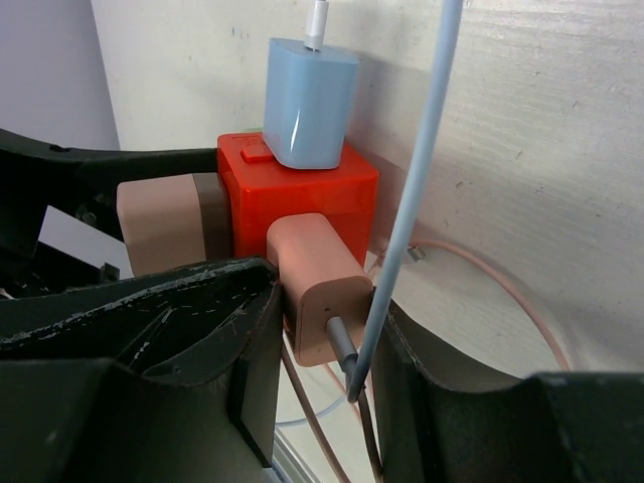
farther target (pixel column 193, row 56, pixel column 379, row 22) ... pixel column 193, row 56
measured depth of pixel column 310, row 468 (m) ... 0.360
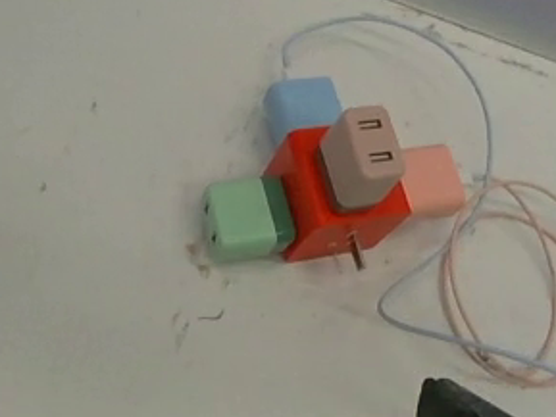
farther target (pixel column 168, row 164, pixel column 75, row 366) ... pixel column 168, row 164
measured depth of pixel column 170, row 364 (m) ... 0.402
